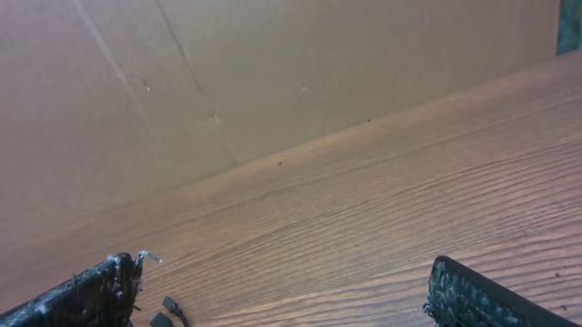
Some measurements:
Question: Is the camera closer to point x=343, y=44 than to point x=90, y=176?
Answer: yes

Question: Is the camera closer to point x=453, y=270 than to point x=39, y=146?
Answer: yes

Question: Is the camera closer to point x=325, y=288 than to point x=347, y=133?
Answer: yes

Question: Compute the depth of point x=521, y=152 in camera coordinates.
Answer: 36.0 centimeters

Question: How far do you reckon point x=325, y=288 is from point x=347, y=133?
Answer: 35.3 centimeters

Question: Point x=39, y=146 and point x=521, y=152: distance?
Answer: 88.0 centimeters

